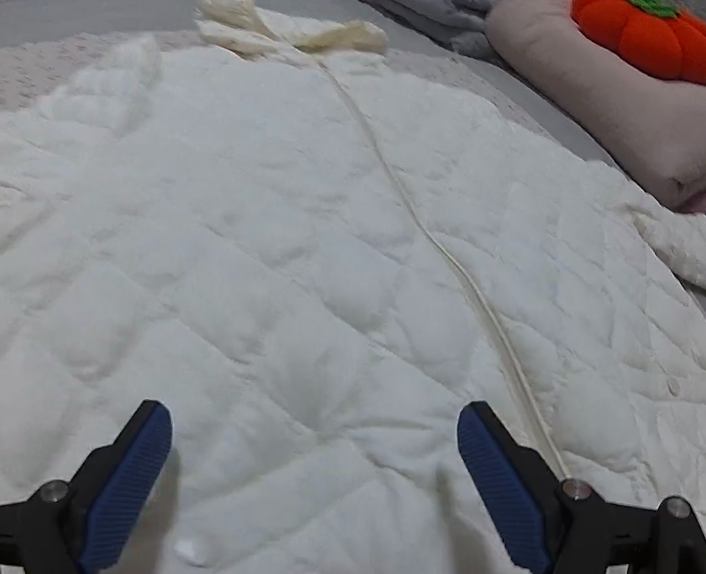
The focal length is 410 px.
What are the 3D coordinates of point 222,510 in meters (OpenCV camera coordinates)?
(-0.037, 0.065, 0.102)

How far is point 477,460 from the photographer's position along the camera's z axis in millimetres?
96

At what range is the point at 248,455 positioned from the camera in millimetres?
115

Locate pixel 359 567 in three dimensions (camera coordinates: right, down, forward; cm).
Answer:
(0.4, 8.1, 10.0)

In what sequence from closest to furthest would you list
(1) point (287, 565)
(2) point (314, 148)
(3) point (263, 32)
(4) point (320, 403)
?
(1) point (287, 565) → (4) point (320, 403) → (2) point (314, 148) → (3) point (263, 32)

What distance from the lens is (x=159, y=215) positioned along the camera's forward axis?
17.9 cm

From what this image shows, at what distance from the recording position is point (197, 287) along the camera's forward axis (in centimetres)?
15.7

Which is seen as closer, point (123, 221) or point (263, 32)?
point (123, 221)

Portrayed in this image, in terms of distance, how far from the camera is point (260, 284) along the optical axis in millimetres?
166

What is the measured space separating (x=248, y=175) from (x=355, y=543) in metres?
0.187

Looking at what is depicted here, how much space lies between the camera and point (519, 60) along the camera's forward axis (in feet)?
2.402

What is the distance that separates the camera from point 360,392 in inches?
5.47

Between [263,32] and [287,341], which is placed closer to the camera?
[287,341]

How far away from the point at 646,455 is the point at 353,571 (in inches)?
5.47

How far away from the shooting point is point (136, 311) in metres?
0.140

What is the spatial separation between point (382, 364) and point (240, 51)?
427mm

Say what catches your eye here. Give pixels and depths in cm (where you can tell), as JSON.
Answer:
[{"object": "orange pumpkin cushion", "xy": [648, 36]}, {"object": "rolled beige quilt", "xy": [661, 113]}, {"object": "bed", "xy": [19, 3]}, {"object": "cream quilted jacket", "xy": [264, 252], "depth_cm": 17.9}]

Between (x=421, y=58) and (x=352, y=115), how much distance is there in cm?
42.0
